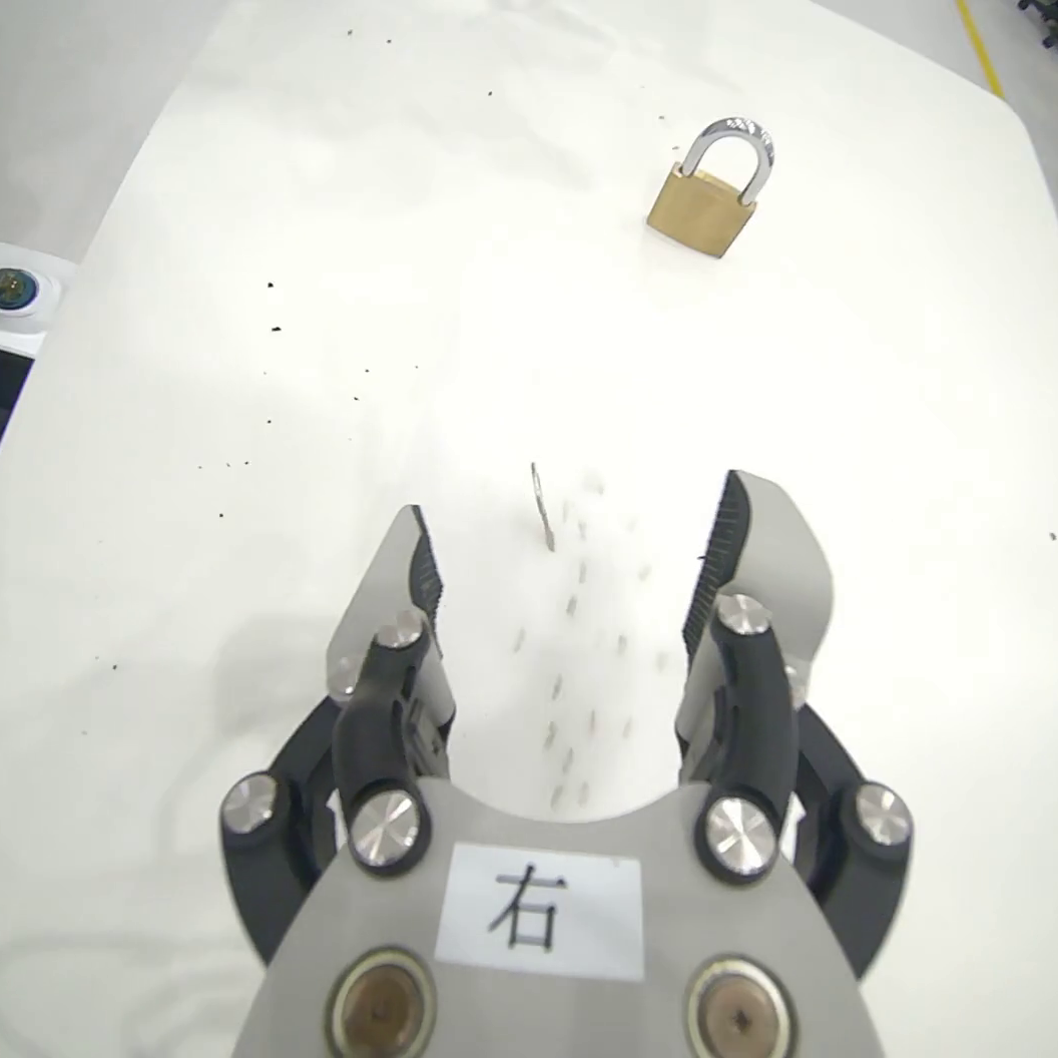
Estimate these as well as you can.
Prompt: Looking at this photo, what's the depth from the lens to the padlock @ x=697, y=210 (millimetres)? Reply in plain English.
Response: Estimated at 232 millimetres.

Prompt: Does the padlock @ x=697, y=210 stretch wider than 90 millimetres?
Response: no

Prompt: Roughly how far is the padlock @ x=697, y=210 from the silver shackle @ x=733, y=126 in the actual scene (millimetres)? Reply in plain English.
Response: I'd say 39 millimetres.

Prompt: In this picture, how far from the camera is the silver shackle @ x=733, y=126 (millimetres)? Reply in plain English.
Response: Its depth is about 196 millimetres.

